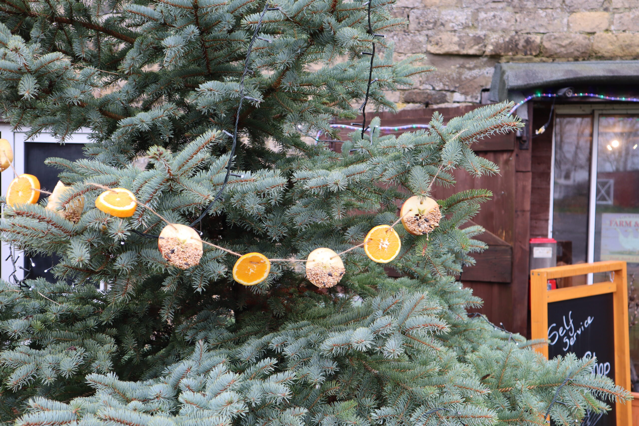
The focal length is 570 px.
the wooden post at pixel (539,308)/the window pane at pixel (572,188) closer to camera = wooden post
